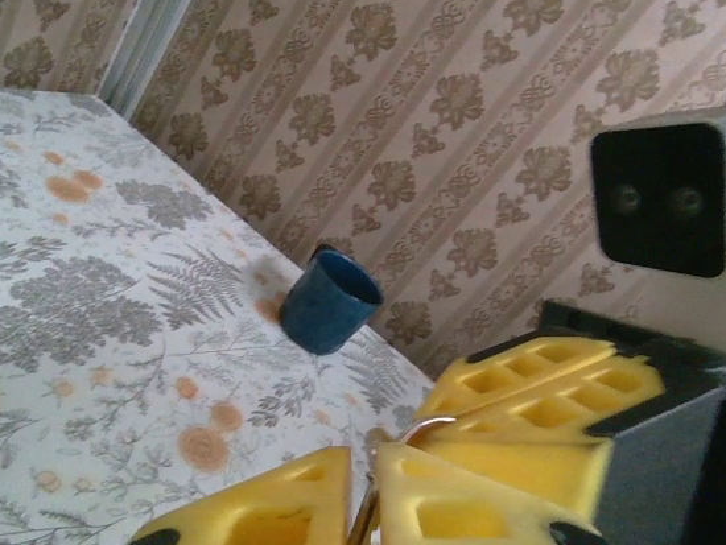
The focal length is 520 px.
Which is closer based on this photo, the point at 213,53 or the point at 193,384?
the point at 193,384

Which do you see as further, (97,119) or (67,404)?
(97,119)

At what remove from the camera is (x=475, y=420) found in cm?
11.4

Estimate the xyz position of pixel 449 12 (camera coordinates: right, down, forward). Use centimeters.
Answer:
(10.4, -31.2, 62.2)

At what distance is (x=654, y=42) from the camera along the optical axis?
0.578 meters

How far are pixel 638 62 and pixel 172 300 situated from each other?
22.30 inches

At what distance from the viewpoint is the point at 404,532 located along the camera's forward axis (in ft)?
0.200

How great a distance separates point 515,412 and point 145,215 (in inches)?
20.91

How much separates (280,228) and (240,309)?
0.237 metres

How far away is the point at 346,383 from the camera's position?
55.7 cm

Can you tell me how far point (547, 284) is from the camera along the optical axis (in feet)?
2.200

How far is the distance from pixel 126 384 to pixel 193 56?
0.527 meters

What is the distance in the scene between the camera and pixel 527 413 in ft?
0.386

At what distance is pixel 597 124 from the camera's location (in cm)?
61.2

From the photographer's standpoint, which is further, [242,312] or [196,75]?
[196,75]

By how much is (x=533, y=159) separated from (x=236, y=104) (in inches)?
16.09

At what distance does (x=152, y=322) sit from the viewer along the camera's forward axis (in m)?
0.439

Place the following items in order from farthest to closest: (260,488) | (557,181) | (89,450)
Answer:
1. (557,181)
2. (89,450)
3. (260,488)

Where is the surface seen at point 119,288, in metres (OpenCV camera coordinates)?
(-0.214, 0.014, 0.445)

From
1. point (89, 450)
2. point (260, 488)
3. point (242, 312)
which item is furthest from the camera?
point (242, 312)

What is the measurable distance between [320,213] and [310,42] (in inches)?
8.81

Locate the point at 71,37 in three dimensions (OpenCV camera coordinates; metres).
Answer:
(-0.362, -0.292, 0.632)

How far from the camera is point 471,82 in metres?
0.635
